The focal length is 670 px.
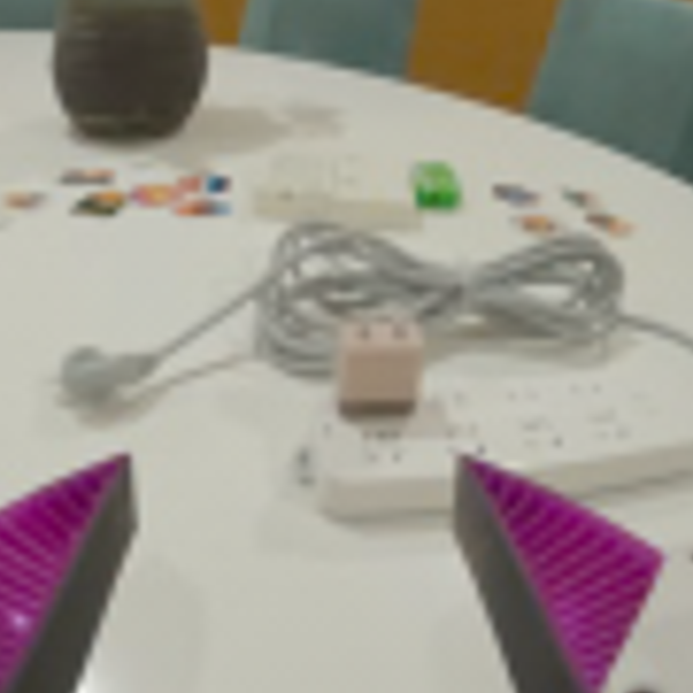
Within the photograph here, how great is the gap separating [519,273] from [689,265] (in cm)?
25.0

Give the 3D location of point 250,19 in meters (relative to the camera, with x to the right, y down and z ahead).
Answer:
(-0.256, -0.876, 1.654)

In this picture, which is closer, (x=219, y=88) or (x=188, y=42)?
(x=188, y=42)

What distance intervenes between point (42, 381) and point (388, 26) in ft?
4.46

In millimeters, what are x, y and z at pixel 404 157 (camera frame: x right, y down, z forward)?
(71, -224, 784)

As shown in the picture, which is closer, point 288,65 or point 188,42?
point 188,42

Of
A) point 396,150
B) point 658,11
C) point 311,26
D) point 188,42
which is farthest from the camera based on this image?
point 311,26

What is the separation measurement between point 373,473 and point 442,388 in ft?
0.26

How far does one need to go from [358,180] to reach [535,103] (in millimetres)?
877

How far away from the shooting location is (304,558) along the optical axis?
306 millimetres

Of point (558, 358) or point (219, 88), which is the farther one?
point (219, 88)

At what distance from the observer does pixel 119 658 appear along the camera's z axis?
0.814ft

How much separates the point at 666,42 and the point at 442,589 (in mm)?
1169

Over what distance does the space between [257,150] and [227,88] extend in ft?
1.06

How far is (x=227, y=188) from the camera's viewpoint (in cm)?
66.4

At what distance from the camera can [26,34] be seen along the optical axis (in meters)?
1.43

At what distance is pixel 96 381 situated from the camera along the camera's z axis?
1.176ft

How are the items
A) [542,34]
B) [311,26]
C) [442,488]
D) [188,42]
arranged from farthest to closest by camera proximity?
[542,34]
[311,26]
[188,42]
[442,488]

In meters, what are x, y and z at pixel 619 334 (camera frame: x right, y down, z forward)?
(0.207, -0.002, 0.484)

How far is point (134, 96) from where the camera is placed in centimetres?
70.7

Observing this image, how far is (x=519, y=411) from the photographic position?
357 mm

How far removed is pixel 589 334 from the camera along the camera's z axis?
46.0 cm

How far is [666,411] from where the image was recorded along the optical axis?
1.177 ft
